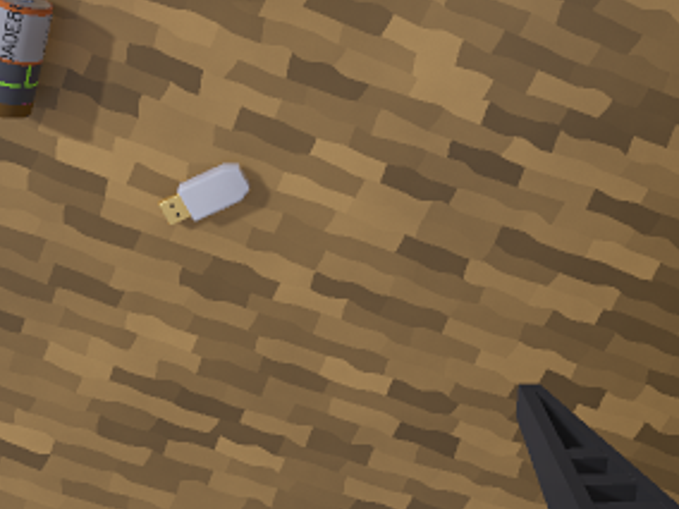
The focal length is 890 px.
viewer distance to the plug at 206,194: 41.0 cm.
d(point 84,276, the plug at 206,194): 7.8 cm.
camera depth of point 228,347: 45.8 cm.
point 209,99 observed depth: 40.0 cm.
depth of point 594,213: 43.6 cm.
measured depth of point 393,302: 45.1 cm.
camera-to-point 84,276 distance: 43.6 cm.
